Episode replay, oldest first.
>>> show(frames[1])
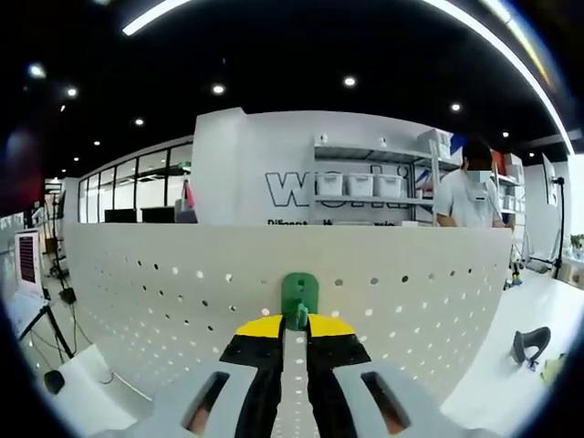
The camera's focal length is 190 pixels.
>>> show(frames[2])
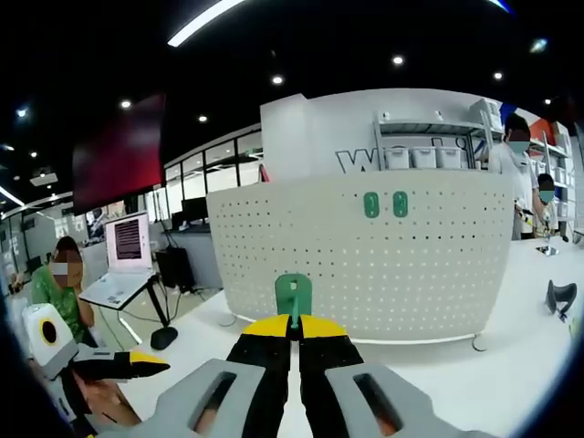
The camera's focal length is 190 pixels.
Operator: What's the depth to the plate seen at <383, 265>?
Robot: 0.32 metres
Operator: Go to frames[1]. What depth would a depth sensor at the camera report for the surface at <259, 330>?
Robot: 0.08 metres
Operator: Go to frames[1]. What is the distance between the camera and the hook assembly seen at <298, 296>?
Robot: 0.12 metres
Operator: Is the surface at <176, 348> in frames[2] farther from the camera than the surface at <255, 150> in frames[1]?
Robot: no
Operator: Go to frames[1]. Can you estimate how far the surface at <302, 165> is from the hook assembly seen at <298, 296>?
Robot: 2.51 metres
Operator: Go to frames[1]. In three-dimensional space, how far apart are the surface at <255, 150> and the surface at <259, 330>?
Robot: 2.70 metres
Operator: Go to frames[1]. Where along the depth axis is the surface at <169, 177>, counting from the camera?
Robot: 3.11 metres
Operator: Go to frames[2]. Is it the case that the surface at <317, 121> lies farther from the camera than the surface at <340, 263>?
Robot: yes
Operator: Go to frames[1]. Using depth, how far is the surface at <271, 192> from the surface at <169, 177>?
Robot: 2.27 metres
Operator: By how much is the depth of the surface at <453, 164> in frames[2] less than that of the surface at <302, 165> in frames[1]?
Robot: 0.98 metres
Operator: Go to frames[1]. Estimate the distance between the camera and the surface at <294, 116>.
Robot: 2.44 metres
